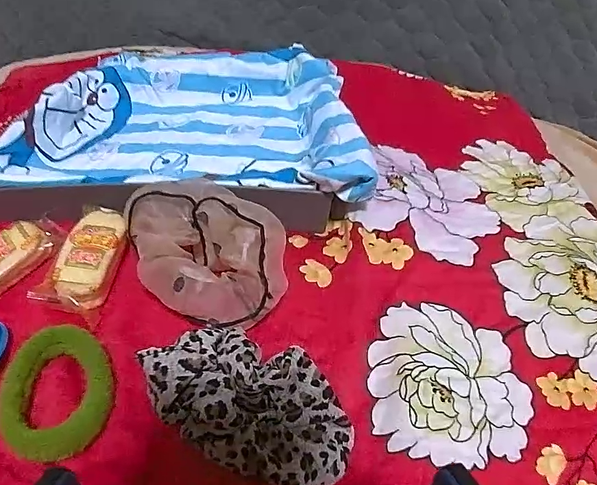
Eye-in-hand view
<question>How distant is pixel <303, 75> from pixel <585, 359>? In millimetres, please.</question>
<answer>375</answer>
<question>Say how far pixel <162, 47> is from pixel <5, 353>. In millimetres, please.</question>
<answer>601</answer>
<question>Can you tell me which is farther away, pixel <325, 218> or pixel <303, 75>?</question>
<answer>pixel <303, 75></answer>
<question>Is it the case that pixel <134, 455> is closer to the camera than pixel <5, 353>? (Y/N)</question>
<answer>Y</answer>
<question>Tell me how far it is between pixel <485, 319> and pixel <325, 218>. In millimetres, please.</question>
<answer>136</answer>
